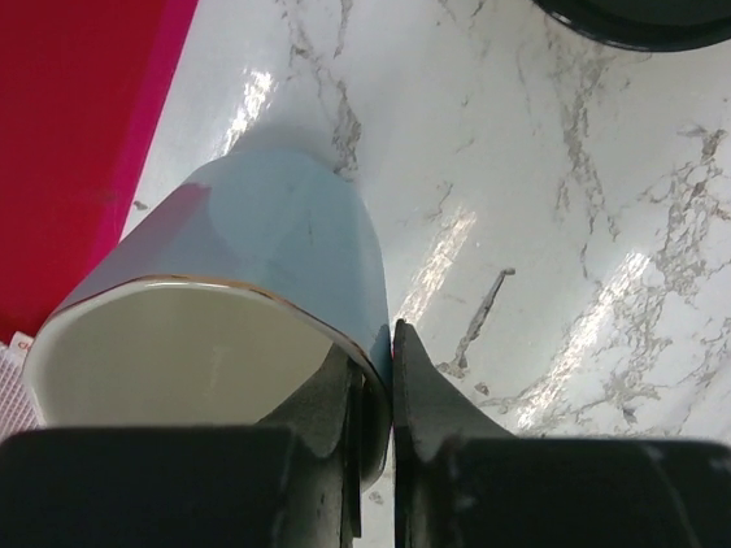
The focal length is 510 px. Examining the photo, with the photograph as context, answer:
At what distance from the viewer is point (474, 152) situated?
0.21 metres

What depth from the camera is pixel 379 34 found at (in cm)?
18.8

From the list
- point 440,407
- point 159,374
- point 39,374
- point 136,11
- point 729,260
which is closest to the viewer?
point 440,407

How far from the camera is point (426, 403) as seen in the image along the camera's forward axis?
0.09 meters

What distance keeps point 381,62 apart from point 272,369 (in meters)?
0.12

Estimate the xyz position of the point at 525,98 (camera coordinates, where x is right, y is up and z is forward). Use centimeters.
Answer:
(6.3, 7.0, 19.9)

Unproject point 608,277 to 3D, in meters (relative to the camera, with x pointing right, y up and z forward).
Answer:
(0.113, -0.002, 0.232)

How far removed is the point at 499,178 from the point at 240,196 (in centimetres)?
11.8

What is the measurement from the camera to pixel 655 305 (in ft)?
0.78

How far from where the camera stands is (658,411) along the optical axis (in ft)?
0.87

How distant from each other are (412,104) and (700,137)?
123mm

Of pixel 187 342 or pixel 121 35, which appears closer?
pixel 187 342

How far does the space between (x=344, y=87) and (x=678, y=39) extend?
4.66 inches

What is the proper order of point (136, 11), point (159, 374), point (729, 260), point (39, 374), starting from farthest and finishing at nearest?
point (729, 260), point (136, 11), point (159, 374), point (39, 374)

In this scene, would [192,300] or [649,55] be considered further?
[649,55]

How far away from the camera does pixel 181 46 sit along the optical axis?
0.617 ft

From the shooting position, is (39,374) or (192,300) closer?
(39,374)

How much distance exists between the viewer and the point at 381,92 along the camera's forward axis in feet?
0.65

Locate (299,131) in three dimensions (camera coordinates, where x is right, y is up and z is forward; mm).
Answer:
(-26, 56, 202)

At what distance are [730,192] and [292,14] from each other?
0.654ft

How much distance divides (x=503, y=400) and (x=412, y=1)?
18.8cm

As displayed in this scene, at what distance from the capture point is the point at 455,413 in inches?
3.21

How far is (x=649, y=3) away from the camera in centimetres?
16.5
